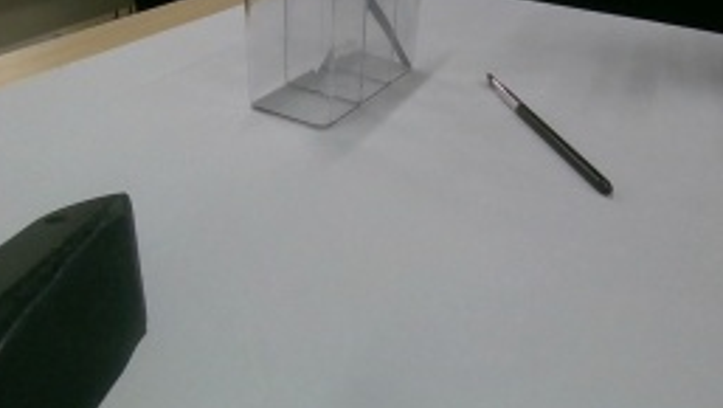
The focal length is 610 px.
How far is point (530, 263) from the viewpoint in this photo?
0.897ft

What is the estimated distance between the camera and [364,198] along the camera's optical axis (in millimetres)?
311

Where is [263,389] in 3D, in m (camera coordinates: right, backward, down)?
(-0.033, -0.211, 0.063)

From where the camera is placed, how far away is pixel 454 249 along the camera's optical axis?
0.280 m

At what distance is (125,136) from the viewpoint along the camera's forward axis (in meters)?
0.351

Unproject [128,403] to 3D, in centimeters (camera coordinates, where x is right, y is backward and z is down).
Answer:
(-7.6, -20.3, 6.5)

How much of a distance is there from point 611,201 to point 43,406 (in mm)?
304

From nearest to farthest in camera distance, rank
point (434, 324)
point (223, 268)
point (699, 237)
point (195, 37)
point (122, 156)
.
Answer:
point (434, 324) < point (223, 268) < point (699, 237) < point (122, 156) < point (195, 37)

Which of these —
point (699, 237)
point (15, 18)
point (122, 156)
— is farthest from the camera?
point (15, 18)

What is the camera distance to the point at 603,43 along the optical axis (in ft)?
1.727

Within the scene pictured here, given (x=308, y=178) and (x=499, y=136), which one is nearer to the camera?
(x=308, y=178)

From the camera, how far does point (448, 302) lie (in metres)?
0.250

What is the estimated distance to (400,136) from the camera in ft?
1.209

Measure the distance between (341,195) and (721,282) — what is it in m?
0.180

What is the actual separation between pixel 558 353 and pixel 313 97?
207mm

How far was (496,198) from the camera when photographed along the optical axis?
1.040 ft

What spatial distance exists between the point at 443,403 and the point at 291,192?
5.52 inches

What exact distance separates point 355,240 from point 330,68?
0.119 metres

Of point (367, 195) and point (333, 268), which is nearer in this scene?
point (333, 268)

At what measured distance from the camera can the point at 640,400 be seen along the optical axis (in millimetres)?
214

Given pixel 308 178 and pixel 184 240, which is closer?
pixel 184 240

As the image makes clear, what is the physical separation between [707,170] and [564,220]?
11.8 cm

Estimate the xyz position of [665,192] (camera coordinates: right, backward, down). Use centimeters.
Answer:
(16.6, -32.8, -0.6)
